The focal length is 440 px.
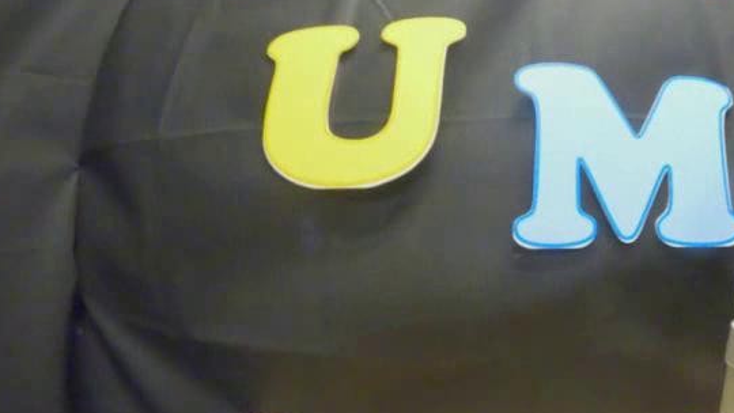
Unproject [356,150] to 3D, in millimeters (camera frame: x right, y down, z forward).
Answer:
(-19, -99, 684)

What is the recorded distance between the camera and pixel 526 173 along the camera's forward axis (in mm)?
624

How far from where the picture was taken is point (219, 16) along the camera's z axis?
78.6 centimetres

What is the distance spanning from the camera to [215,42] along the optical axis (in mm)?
778

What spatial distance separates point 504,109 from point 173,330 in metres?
0.750

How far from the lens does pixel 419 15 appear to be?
0.687m

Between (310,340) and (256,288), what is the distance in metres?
0.134

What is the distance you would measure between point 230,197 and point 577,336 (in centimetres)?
63.3

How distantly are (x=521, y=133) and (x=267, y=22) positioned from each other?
0.533 meters

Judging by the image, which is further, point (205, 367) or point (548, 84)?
point (205, 367)

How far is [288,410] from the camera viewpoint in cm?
71.0

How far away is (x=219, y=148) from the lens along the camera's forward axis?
2.457ft

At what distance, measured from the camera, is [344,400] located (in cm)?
68.2

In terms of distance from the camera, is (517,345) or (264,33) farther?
(264,33)

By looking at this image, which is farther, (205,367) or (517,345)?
(205,367)

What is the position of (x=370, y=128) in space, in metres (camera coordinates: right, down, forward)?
(0.000, -0.140, 0.688)

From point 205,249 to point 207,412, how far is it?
368 mm

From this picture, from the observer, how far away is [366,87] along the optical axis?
2.281ft

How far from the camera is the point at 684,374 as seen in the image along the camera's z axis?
539 mm

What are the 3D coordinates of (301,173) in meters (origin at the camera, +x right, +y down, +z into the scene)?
(-0.109, -0.061, 0.703)

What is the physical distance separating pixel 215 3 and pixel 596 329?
1.020 m
